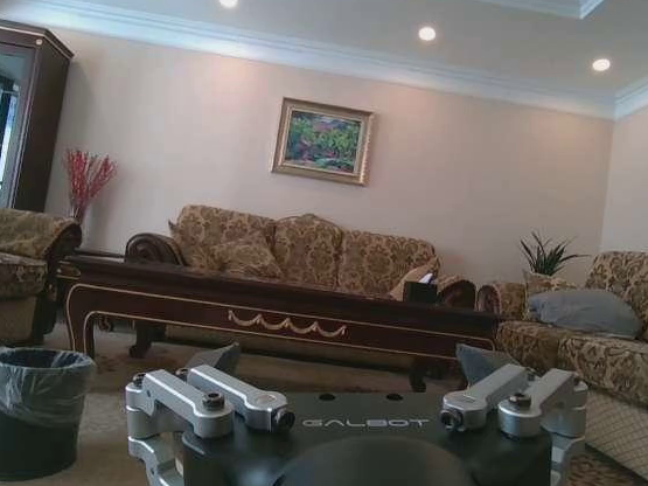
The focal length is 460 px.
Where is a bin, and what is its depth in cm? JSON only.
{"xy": [28, 412], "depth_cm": 105.8}
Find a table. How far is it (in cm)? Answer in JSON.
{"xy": [276, 303], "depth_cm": 177.1}
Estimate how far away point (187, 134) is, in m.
3.868
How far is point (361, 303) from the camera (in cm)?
178.0
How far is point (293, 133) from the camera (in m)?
3.923
